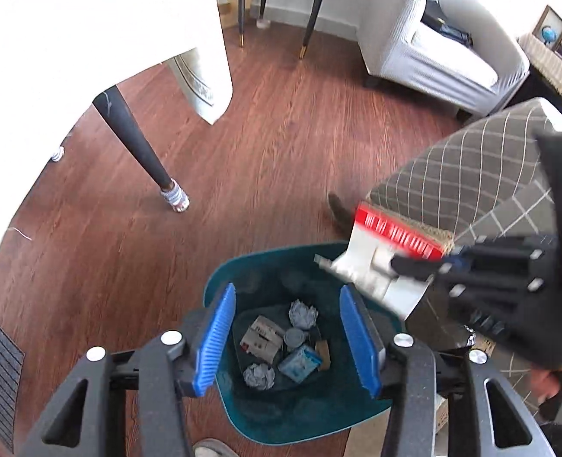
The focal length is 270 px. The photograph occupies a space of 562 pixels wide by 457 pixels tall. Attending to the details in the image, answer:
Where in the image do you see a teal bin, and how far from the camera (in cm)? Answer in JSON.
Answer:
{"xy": [246, 269], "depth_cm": 33.1}

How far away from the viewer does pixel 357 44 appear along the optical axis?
125.3 centimetres

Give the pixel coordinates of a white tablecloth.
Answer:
(73, 20)

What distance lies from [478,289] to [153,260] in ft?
1.98

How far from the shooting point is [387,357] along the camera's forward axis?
74mm

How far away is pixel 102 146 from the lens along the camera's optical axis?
682 mm

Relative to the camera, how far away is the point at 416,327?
1.455 feet

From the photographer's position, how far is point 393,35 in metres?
0.71

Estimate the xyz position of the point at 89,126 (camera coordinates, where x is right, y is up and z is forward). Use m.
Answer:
(-0.688, 0.358, 0.716)

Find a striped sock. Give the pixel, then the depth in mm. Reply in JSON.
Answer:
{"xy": [174, 198], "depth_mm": 577}

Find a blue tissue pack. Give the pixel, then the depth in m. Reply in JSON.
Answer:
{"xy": [300, 362], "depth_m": 0.470}

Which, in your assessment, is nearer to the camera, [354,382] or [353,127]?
[354,382]

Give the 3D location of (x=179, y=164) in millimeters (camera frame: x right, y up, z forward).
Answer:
(-284, 177, 690)

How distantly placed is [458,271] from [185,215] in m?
0.60

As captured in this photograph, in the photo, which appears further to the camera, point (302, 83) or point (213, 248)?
point (302, 83)

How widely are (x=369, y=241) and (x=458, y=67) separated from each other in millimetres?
1065

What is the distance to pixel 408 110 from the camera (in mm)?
989

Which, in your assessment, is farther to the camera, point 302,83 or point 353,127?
point 302,83

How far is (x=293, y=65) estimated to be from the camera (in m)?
1.01

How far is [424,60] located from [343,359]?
104.3 cm

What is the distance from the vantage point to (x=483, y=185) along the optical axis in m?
0.33
